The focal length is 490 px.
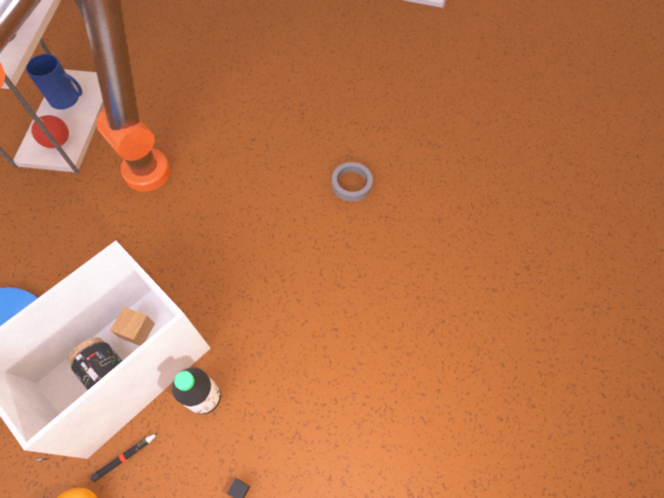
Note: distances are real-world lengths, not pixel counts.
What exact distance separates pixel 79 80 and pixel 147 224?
1.664 feet

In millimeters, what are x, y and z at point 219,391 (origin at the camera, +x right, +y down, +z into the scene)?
(-224, 284, 973)

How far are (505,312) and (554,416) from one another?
0.746 feet

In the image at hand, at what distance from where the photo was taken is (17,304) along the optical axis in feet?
3.447

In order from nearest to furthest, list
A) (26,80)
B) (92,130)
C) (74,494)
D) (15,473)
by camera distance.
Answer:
(74,494) < (15,473) < (92,130) < (26,80)

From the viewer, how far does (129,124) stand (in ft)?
3.379

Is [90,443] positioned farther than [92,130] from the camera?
No

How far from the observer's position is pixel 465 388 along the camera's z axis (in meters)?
1.001

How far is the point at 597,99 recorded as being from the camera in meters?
1.361

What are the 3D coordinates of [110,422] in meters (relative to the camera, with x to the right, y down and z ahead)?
(-0.408, 0.321, 0.899)

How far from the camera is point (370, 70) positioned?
1.391 meters

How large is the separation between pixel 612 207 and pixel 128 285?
1.144m

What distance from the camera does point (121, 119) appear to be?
1.013 meters

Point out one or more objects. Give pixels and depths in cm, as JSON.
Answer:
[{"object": "mug", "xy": [53, 82], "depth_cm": 120.9}, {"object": "block", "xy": [238, 489], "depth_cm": 88.4}]

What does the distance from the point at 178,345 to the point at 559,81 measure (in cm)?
124.0

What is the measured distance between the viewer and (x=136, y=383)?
2.857 ft

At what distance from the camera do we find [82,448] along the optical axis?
0.881m
